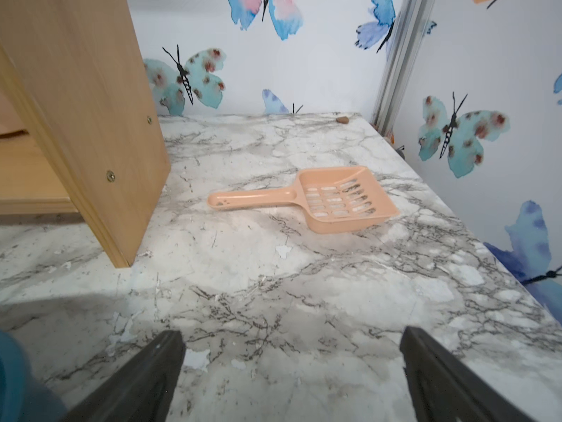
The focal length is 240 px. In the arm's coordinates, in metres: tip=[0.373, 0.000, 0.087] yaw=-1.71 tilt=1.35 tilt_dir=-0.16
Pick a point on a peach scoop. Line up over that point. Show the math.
Peach scoop: pixel (328, 200)
Spot straight below the gripper: (275, 404)
Offset right in the picture ≈ 0.056 m
Offset up in the picture ≈ 0.181 m
Picture right, in the arm's axes = (cos(yaw), sin(yaw)) = (cos(-1.71), sin(-1.71)) = (-0.139, -0.990)
Picture up, in the arm's axes = (-sin(yaw), cos(yaw)) = (0.990, -0.139)
Move = offset right · picture right + offset up · picture up = 0.056 · (-0.139, -0.990) + 0.181 · (0.990, -0.139) = (0.171, -0.081) m
New position = tip + move = (0.373, 0.000) + (0.171, -0.081) = (0.544, -0.081) m
Distance to move = √(0.171² + (-0.081)²) = 0.189 m
Lined up before the move (within 0.02 m)? 0.189 ≥ 0.02, so no
